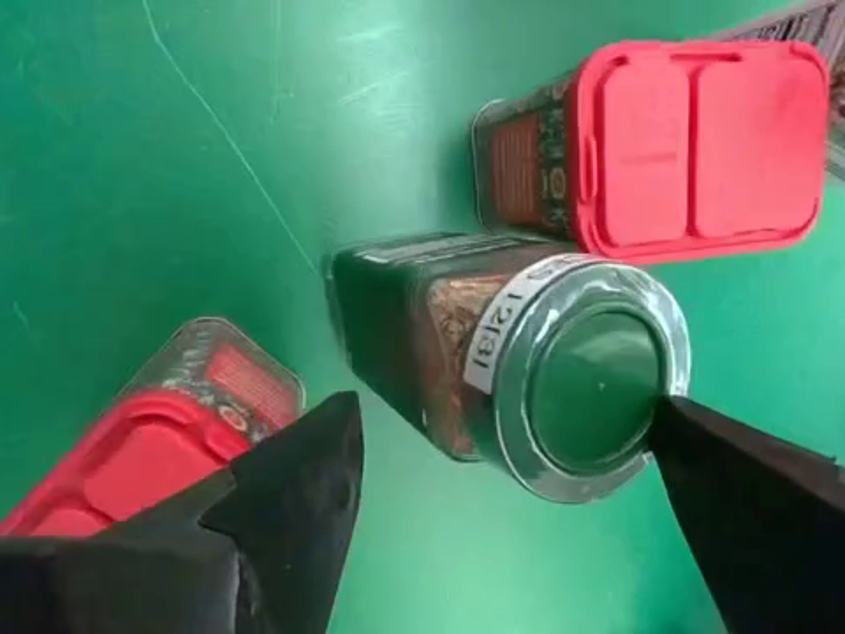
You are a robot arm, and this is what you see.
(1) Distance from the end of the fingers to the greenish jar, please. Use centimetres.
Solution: 2.7
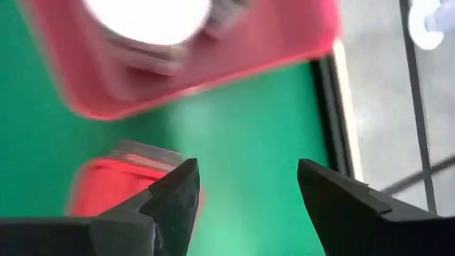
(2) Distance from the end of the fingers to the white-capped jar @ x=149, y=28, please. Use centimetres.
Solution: 8.0
